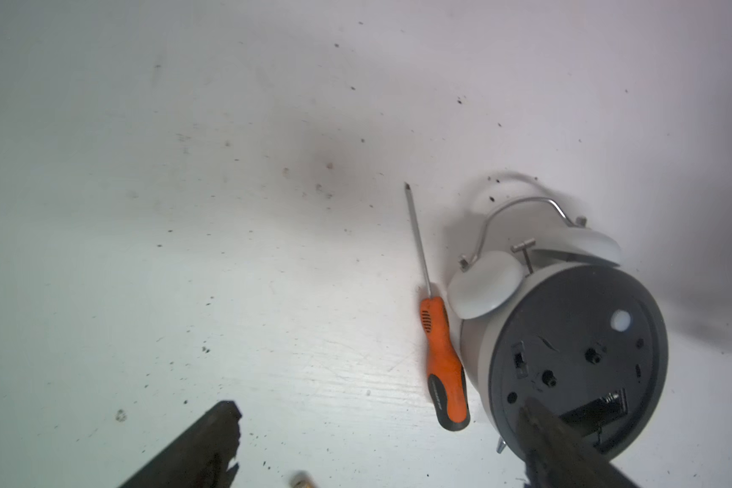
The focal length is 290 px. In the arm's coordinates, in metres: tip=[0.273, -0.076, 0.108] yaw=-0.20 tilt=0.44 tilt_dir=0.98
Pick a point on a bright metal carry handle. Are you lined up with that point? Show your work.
Bright metal carry handle: at (502, 207)
Going straight down, the gripper lands at: (352, 318)
Offset right in the image ≈ 0.110 m
Offset up in the image ≈ 0.072 m
Image right, in the arm's axes = (cos(yaw), sin(yaw)) = (cos(-0.20), sin(-0.20)) = (0.980, -0.199)
Image up, in the arm's axes = (-sin(yaw), cos(yaw)) = (0.199, 0.980)
Move = offset right × image right + offset up × image up = 0.110 × (0.980, -0.199) + 0.072 × (0.199, 0.980) = (0.122, 0.049) m
New position = tip + move = (0.273, -0.076) + (0.122, 0.049) = (0.395, -0.027) m
Length of the move = √(0.122² + 0.049²) = 0.131 m
Lined up (within 0.02 m)? 0.131 ≥ 0.02, so no
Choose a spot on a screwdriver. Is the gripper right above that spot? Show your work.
Screwdriver: at (446, 373)
Going straight down, the gripper lands at: (352, 318)
Offset right in the image ≈ 0.059 m
Offset up in the image ≈ -0.031 m
Image right, in the arm's axes = (cos(yaw), sin(yaw)) = (cos(-0.20), sin(-0.20)) = (0.980, -0.199)
Image up, in the arm's axes = (-sin(yaw), cos(yaw)) = (0.199, 0.980)
Move = offset right × image right + offset up × image up = 0.059 × (0.980, -0.199) + (-0.031) × (0.199, 0.980) = (0.052, -0.042) m
New position = tip + move = (0.273, -0.076) + (0.052, -0.042) = (0.325, -0.118) m
Length of the move = √(0.052² + (-0.042)²) = 0.067 m
Lined up (within 0.02 m)? 0.067 ≥ 0.02, so no
